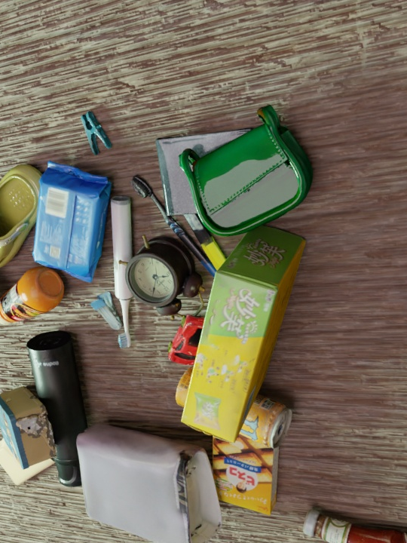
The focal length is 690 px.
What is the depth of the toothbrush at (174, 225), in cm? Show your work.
Opposite edges: (133, 176), (213, 275)
Real size across the line of sight ≈ 16.4 cm
Apparent size = √((213 − 133)² + (275 − 176)²) = 127 px
Distance from the camera = focal length × real size / apparent size = 690 × 16.4 / 127 = 89.1 cm
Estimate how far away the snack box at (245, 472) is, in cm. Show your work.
Opposite edges: (263, 448), (263, 514)
Real size across the line of sight ≈ 9.1 cm
Apparent size = 514 − 448 = 66 px
Distance from the camera = focal length × real size / apparent size = 690 × 9.1 / 66 = 95.1 cm
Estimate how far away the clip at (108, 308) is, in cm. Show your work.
Opposite edges: (95, 299), (122, 327)
Real size across the line of sight ≈ 5.5 cm
Apparent size = √((122 − 95)² + (327 − 299)²) = 39 px
Distance from the camera = focal length × real size / apparent size = 690 × 5.5 / 39 = 97.3 cm
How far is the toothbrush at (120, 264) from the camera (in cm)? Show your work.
Opposite edges: (120, 196), (127, 347)
Real size across the line of sight ≈ 20.7 cm
Apparent size = √((127 − 120)² + (347 − 196)²) = 151 px
Distance from the camera = focal length × real size / apparent size = 690 × 20.7 / 151 = 94.6 cm
